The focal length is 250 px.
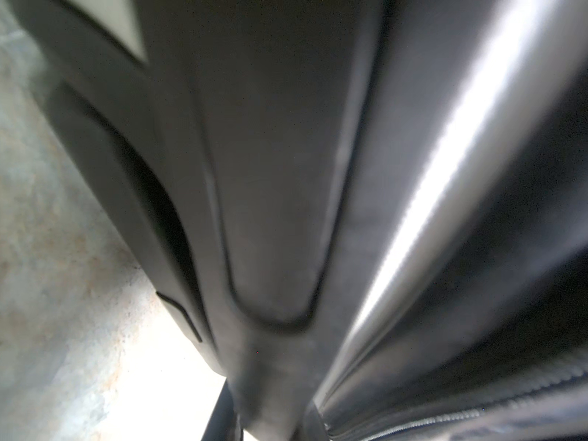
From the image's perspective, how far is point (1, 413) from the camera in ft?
0.164

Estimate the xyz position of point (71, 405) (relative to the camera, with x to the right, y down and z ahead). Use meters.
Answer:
(-0.073, 0.057, 0.069)

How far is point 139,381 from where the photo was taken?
0.101 meters

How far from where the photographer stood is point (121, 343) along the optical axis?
87mm

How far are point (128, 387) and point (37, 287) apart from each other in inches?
2.56

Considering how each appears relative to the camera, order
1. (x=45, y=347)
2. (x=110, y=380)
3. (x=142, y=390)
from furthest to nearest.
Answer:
1. (x=142, y=390)
2. (x=110, y=380)
3. (x=45, y=347)

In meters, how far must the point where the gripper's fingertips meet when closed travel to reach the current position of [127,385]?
0.058

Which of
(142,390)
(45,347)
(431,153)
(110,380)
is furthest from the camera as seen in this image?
(142,390)

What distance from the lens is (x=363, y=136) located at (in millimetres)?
37

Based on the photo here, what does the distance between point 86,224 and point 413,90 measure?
0.280 ft

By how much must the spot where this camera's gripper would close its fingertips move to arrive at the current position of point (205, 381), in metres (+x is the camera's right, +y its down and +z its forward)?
(-0.056, 0.063, 0.091)

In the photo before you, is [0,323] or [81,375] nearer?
[0,323]

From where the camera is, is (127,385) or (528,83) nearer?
(528,83)

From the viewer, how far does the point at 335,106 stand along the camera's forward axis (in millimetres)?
35

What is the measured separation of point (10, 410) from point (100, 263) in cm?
4.0

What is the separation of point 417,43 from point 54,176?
8.0 cm

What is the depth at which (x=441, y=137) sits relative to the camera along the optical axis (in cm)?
3.7

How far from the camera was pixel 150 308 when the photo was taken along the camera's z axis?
0.334ft

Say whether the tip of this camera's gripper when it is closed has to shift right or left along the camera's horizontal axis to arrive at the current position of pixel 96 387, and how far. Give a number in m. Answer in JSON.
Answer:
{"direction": "left", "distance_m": 0.058}

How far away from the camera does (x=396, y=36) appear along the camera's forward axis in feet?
0.110

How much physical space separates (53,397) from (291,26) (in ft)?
0.350

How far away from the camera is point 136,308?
0.305 ft

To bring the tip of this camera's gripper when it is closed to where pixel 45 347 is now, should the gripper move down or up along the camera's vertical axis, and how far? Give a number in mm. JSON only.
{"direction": "up", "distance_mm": 22}

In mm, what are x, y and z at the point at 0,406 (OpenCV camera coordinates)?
(-73, 43, 50)

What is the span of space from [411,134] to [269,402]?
68 mm

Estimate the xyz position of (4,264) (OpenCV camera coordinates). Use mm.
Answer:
(-67, 9, 48)

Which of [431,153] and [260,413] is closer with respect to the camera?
[431,153]
